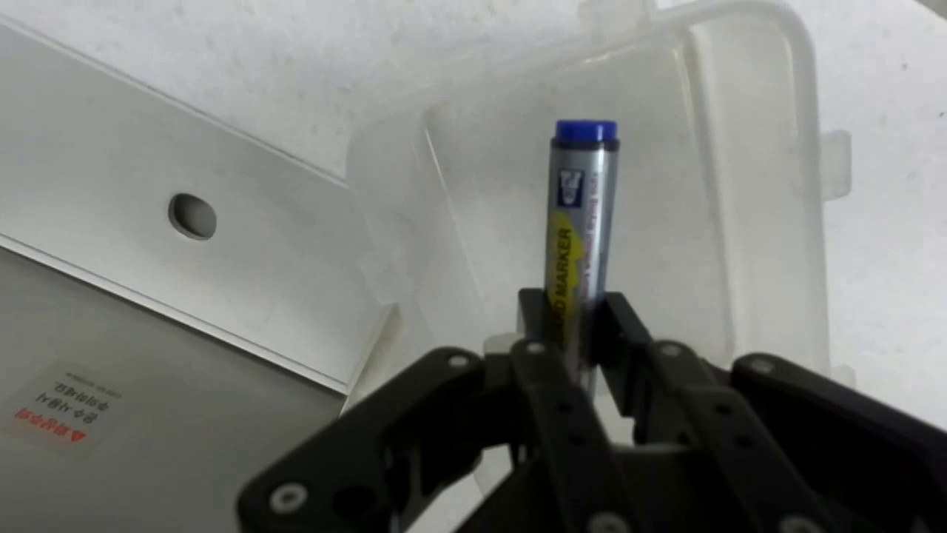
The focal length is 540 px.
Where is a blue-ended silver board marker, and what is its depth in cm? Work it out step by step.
Pixel: (583, 154)
Edge pixels: (546, 252), (606, 257)
Span in the image = √((606 - 546)² + (257 - 252)²) = 60 px
Actual span ≈ 1.7 cm
Depth = focal length × actual span / span in the image = 540 × 1.7 / 60 = 15.3 cm
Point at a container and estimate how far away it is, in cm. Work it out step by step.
Pixel: (695, 71)
Edge pixels: (359, 201), (822, 185)
Span in the image = √((822 - 359)² + (201 - 185)²) = 463 px
Actual span ≈ 18.2 cm
Depth = focal length × actual span / span in the image = 540 × 18.2 / 463 = 21.2 cm
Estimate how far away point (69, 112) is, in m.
0.21
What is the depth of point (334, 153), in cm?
22.7
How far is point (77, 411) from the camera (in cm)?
19.8
